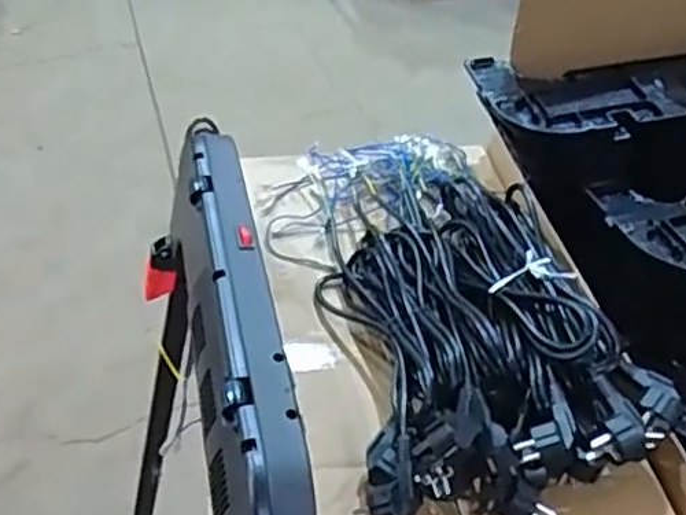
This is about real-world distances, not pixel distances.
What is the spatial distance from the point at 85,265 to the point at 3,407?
40.8 cm

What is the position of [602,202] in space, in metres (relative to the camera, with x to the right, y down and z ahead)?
(0.275, -0.058, 0.823)

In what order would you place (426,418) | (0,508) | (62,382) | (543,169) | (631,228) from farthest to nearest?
(62,382)
(0,508)
(543,169)
(631,228)
(426,418)

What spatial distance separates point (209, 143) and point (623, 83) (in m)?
0.471

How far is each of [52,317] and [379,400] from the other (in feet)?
4.607

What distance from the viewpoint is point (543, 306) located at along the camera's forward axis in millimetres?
708

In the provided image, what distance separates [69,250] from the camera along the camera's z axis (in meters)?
2.071

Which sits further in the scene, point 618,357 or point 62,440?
point 62,440

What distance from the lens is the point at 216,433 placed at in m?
0.564

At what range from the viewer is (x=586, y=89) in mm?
883

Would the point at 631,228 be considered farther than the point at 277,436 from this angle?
Yes

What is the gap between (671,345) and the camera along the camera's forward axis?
81.2cm

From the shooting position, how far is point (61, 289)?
6.561ft

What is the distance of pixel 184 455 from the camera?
1.504 meters

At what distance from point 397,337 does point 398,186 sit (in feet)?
0.849

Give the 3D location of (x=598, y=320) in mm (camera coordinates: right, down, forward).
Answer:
(216, 53, 660)

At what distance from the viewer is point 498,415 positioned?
2.192 feet

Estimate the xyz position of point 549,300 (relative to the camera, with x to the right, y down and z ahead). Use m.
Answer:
(0.186, 0.038, 0.706)

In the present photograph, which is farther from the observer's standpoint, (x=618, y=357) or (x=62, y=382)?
(x=62, y=382)

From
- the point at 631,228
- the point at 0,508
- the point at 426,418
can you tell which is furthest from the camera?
the point at 0,508

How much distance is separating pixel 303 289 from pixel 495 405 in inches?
9.53

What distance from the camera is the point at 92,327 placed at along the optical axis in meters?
1.922

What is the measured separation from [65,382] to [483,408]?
1.445 meters
